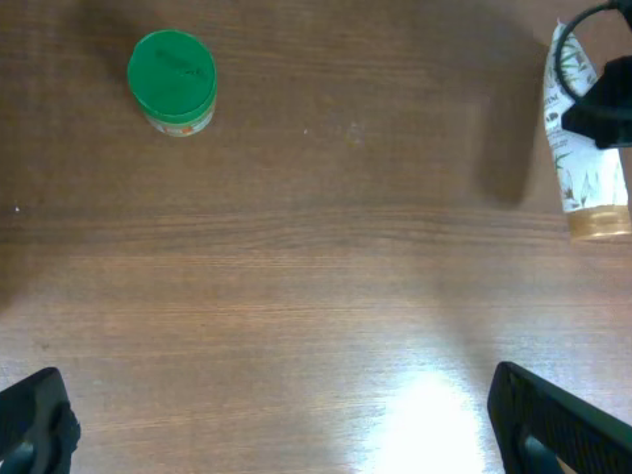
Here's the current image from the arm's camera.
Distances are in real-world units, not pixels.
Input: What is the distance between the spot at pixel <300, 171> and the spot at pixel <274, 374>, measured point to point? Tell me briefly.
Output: approx 8.1 in
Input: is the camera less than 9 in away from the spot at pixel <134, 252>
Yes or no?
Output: no
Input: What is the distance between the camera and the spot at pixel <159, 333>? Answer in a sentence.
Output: Its depth is about 15.7 in.
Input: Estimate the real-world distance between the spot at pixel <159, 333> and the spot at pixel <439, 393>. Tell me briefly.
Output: 11.8 in
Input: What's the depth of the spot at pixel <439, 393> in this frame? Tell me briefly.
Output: Roughly 18.6 in from the viewpoint.
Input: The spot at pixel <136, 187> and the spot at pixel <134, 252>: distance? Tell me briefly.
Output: Just about 2.4 in.
